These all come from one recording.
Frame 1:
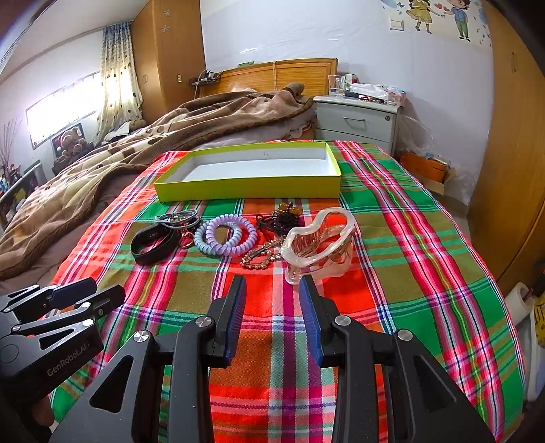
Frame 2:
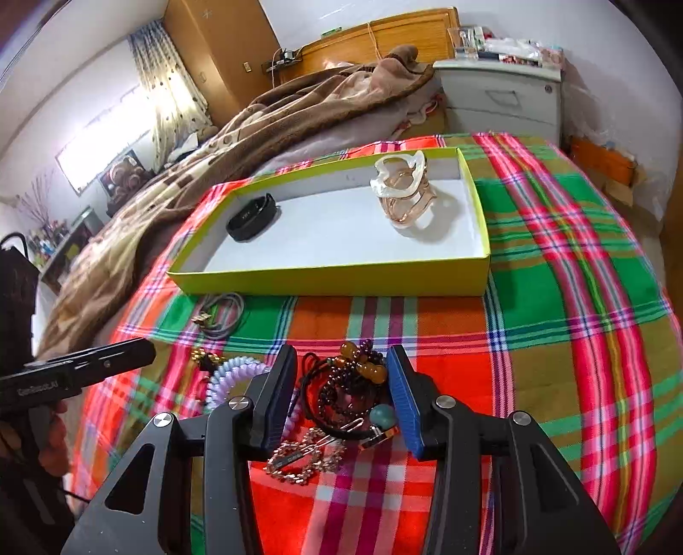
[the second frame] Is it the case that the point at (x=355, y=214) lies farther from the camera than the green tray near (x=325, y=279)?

Yes.

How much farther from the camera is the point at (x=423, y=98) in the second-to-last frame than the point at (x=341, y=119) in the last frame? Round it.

11 inches.

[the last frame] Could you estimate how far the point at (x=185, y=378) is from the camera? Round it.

~7 inches.

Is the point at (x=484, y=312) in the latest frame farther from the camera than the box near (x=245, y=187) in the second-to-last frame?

No.

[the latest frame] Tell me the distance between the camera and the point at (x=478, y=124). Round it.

~24 inches.

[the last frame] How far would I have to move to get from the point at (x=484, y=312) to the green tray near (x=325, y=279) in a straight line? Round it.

~4 inches.

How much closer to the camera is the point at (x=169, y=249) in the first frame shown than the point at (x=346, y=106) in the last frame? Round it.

14 inches.

